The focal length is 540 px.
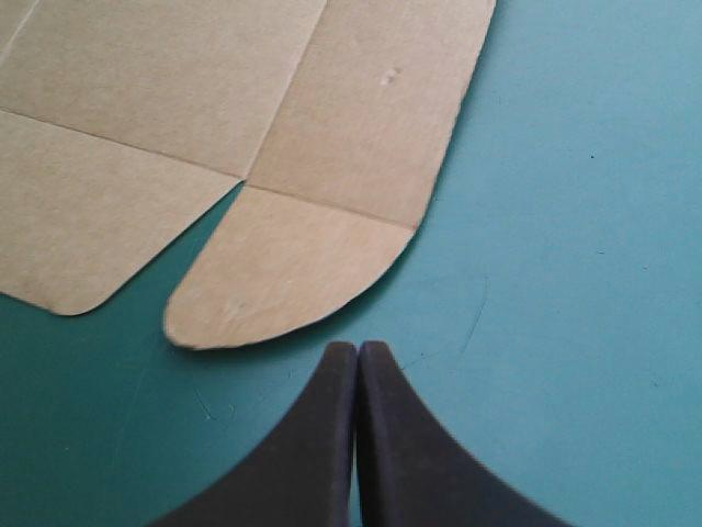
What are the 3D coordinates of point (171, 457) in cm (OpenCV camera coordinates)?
(-7.2, 8.9, 22.2)

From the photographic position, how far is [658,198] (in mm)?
273

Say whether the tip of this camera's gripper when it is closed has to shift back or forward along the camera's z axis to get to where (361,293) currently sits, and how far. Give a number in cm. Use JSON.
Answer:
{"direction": "forward", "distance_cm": 12.9}

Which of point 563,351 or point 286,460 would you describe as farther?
point 563,351

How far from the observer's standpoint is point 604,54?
1.066 ft

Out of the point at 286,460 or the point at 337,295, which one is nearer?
the point at 286,460

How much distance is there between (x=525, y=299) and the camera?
0.249 meters

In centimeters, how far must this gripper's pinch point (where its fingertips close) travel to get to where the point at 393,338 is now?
12.1

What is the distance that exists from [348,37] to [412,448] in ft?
0.997

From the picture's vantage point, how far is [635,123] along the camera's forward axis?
0.298 meters

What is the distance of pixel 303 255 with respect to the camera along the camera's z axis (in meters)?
0.263

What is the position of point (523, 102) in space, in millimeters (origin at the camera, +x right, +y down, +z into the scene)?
(98, -77, 308)

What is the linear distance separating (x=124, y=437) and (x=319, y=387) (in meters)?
0.167

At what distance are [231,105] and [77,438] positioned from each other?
0.608ft

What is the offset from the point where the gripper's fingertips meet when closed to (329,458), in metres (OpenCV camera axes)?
(-0.004, -0.002, -0.048)

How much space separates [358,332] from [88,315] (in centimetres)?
12.6

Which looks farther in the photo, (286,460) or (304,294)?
(304,294)

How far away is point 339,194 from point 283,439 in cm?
20.7

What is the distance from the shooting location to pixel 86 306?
25.4 cm

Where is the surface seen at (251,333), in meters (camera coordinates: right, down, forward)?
(-0.044, 0.043, 0.244)

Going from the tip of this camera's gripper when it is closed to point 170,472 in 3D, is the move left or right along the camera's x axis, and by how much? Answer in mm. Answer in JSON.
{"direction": "left", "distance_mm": 73}

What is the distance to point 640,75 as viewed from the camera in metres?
0.315

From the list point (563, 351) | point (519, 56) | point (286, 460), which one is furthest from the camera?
point (519, 56)

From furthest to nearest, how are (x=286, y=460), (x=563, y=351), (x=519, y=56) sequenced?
(x=519, y=56), (x=563, y=351), (x=286, y=460)

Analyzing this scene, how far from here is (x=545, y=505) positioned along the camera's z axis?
0.207 m

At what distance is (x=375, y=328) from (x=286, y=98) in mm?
148

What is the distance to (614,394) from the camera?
226 millimetres
